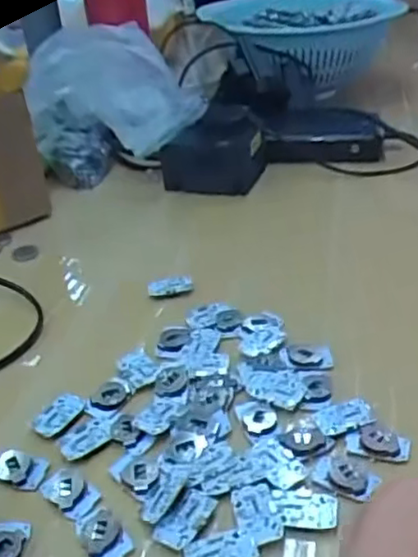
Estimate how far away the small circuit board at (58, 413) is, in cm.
34.1
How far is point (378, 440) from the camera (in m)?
0.31
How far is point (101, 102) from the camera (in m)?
0.54
